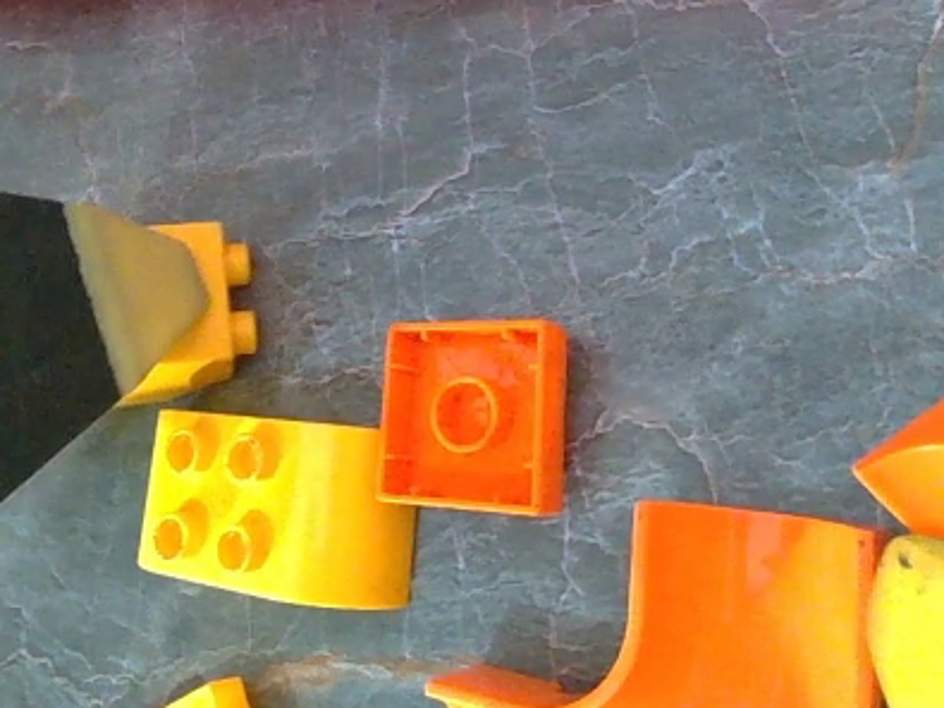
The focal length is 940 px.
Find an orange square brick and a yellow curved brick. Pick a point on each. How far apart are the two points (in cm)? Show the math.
Orange square brick: pixel (474, 414), depth ~ 16.4 cm
Yellow curved brick: pixel (271, 505), depth ~ 17.1 cm
Difference across the image ~ 4.1 cm
Depth difference = 17.1 - 16.4 = 0.7 cm
Total distance = sqrt(difference across the image**2 + depth difference**2) = sqrt(4.1**2 + 0.7**2) = 4.2 cm
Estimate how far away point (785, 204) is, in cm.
15.3
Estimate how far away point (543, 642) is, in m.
0.157
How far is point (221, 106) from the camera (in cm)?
23.2
